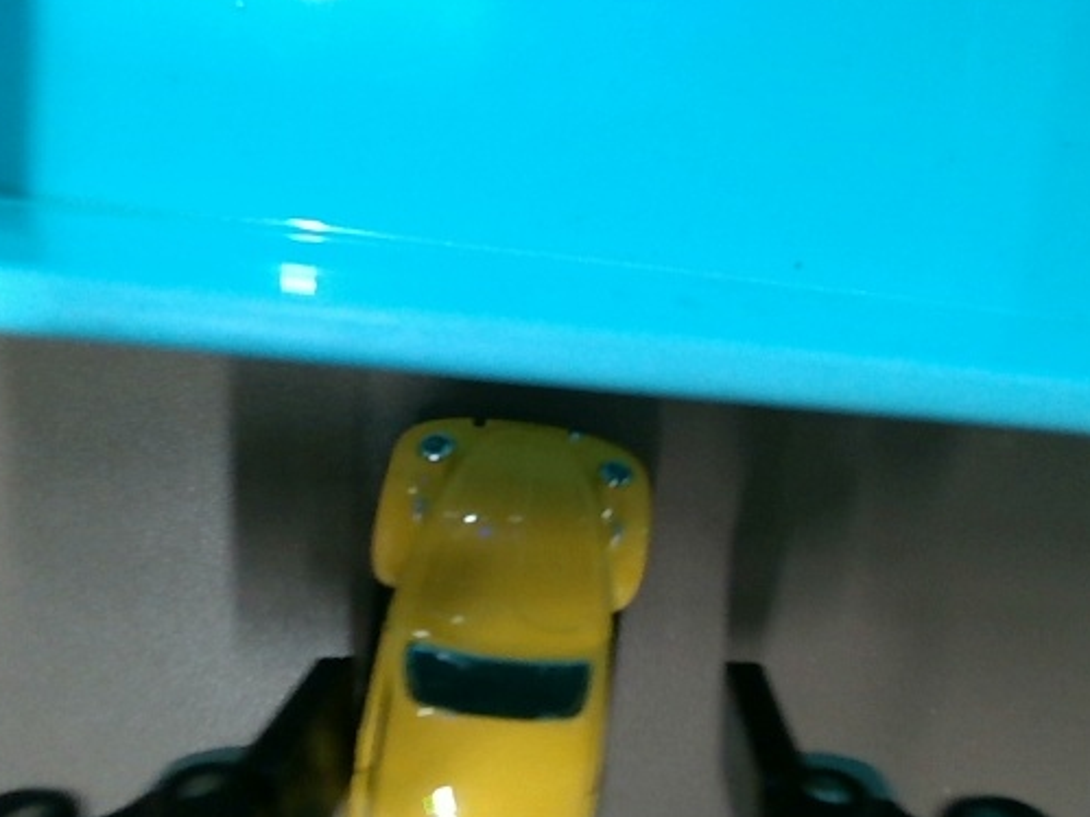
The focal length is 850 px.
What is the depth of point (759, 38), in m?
0.154
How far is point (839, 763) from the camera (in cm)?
17.5
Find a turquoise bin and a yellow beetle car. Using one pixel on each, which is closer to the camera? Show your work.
Turquoise bin: at (885, 136), depth ≈ 15.9 cm
Yellow beetle car: at (512, 534), depth ≈ 13.2 cm
Compare the depths: 13.2 < 15.9
Closer to the camera: yellow beetle car
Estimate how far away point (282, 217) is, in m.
0.147
